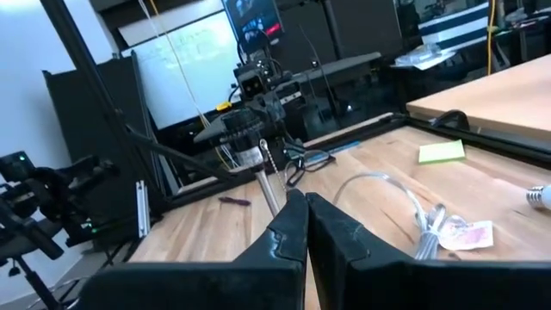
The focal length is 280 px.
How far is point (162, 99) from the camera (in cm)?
285.0
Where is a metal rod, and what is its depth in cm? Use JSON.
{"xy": [261, 175], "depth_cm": 32.1}
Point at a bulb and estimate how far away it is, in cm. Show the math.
Location: (538, 195)
Edges: (538, 186), (538, 207)
Size in pixels = 207 − 186 = 21 px
Physical size ≈ 2.5 cm
Depth = focal length × physical size ÷ size in pixels = 280 × 2.5 ÷ 21 = 33.3 cm
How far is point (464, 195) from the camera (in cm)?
40.1
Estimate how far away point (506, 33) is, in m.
2.043
